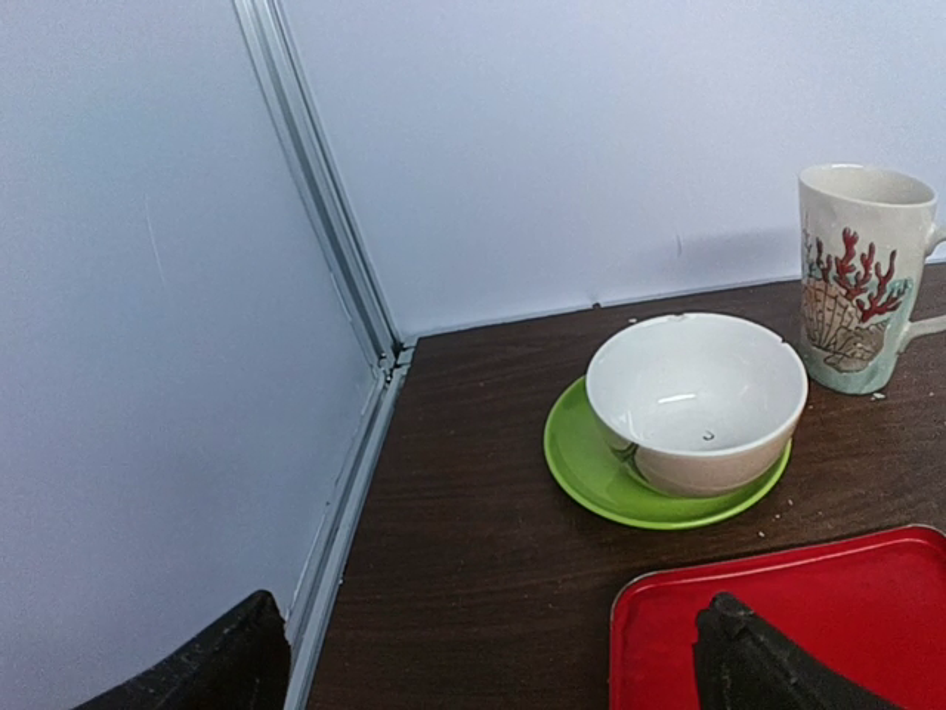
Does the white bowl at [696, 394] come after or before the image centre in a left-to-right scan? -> after
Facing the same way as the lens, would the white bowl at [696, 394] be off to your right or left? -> right
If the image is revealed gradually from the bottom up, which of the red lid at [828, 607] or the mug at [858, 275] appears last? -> the mug
